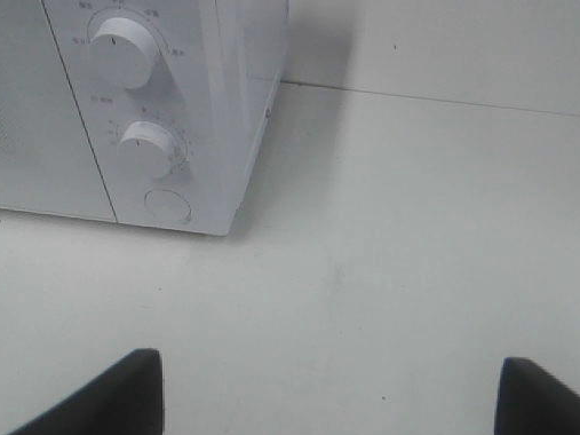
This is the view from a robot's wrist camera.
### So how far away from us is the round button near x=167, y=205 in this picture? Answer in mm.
Maybe 439 millimeters.

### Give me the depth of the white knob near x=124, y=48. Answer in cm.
Roughly 32.2 centimeters.

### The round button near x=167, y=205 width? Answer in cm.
Maybe 3.5 centimeters.

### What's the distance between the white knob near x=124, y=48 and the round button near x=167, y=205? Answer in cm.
roughly 14.1 centimeters

